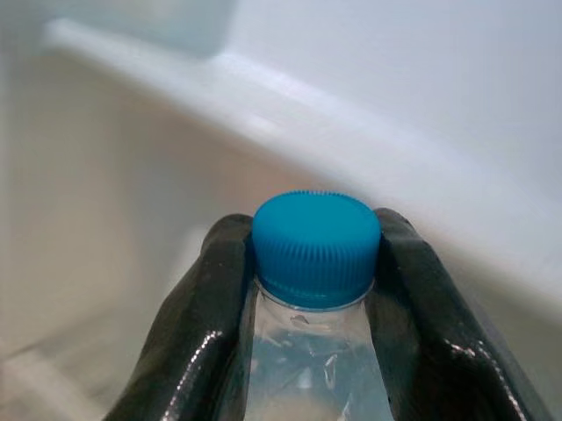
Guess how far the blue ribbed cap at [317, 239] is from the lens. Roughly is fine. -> Somewhere near 7 centimeters.
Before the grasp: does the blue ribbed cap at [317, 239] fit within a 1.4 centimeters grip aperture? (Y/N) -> N.
